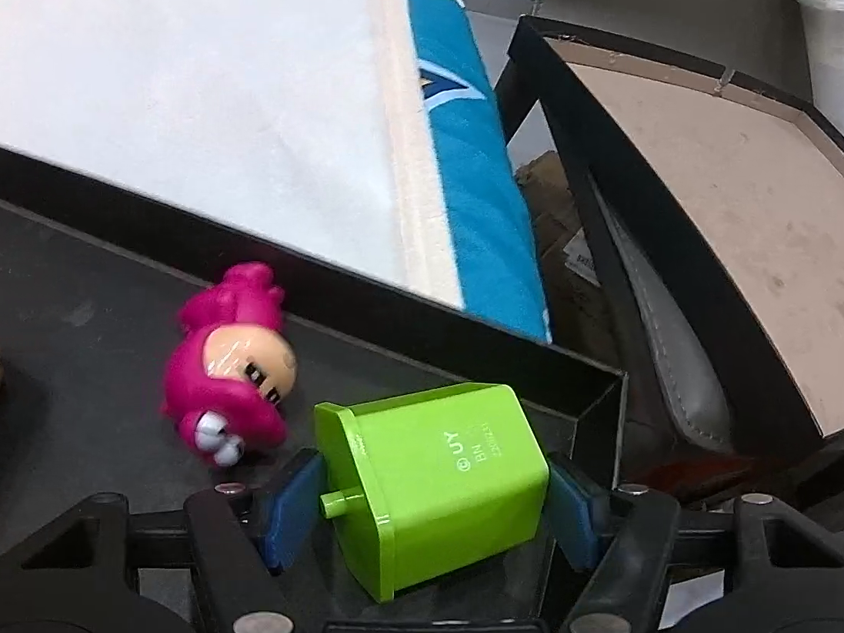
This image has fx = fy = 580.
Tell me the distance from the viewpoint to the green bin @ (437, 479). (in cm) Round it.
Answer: 12 cm
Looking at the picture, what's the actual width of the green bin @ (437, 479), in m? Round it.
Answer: 0.05 m
